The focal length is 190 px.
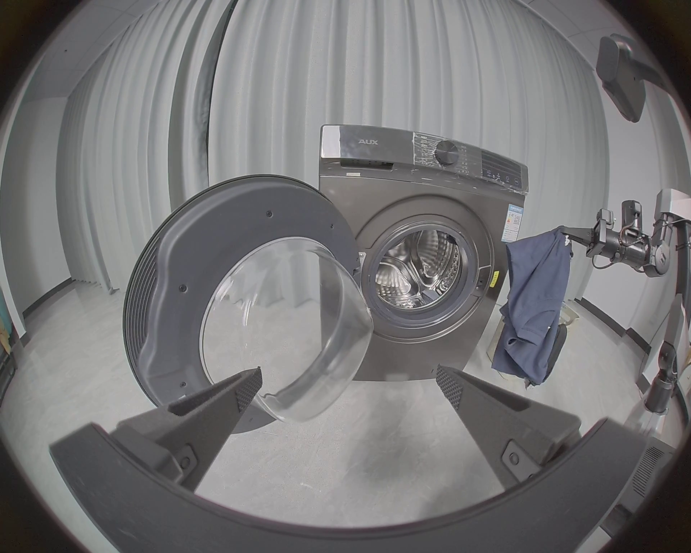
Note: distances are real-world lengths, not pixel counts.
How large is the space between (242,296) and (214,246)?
2.59 inches

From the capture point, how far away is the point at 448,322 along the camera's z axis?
57.6cm

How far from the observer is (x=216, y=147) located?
2.558 feet

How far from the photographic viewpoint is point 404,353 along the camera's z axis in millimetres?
626

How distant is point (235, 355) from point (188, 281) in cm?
11.0

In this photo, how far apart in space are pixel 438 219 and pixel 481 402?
481mm

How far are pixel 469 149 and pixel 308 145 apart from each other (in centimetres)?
78.0

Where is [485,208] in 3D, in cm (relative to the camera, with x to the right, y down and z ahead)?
(38.3, -18.5, 41.9)

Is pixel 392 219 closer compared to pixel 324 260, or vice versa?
pixel 324 260

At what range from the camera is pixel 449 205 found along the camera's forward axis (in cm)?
43.2

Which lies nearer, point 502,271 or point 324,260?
point 324,260

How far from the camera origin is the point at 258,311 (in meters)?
0.22

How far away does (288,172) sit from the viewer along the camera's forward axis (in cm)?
91.0

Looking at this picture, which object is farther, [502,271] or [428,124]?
[428,124]

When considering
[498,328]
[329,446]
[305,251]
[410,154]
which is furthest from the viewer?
[498,328]

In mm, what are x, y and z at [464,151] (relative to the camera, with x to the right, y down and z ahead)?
(303, -315, 367)

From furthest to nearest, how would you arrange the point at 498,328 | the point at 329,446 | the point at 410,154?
the point at 498,328 → the point at 329,446 → the point at 410,154

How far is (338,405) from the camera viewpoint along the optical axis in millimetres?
604

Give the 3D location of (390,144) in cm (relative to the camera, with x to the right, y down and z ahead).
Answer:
(10.5, -30.3, 37.2)

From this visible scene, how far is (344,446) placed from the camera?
46.3 cm

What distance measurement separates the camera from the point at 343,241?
37.0 centimetres

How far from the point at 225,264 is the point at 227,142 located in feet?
3.46

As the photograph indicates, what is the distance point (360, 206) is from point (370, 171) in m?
0.09
